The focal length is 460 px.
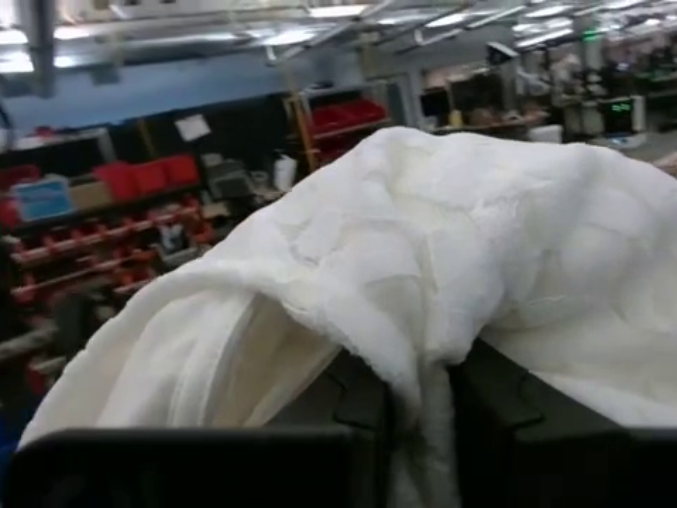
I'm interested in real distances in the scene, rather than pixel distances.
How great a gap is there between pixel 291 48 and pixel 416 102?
1.654m

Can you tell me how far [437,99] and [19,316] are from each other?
231.62 inches

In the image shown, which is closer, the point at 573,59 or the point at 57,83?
the point at 57,83

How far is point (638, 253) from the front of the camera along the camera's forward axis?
3.78 inches

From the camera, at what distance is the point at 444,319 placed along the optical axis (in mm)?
81

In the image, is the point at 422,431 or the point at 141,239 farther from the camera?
the point at 141,239

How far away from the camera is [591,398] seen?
0.278 ft

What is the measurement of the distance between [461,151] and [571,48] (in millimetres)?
6202

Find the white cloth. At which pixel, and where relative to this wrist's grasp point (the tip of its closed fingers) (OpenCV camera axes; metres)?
[433, 370], offset (0.001, 0.002, -0.028)

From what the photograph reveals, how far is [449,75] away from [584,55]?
1.560 metres

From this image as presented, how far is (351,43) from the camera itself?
5525 mm

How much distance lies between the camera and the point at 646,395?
86mm

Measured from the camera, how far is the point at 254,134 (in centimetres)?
520.9

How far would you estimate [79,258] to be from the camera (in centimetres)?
206.9

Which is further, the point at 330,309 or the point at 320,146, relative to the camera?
the point at 320,146

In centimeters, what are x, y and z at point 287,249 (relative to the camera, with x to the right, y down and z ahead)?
(-1.1, -0.1, 9.7)

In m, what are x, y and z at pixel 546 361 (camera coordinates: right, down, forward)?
(0.043, 0.022, 0.092)

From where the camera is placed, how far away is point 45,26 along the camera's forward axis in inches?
121.61
